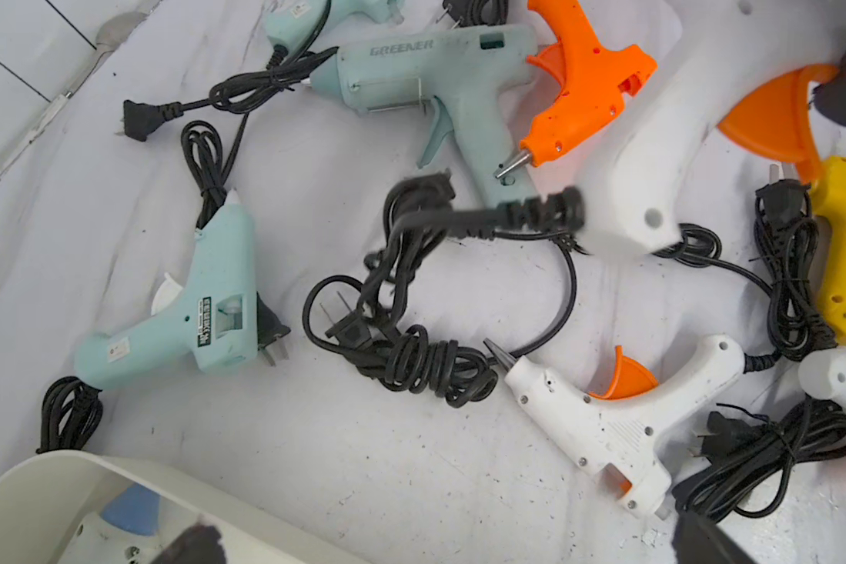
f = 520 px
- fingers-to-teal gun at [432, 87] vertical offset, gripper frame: Up: 23 mm.
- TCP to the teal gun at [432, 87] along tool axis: 288 mm.
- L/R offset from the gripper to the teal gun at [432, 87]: Left: 1 mm.
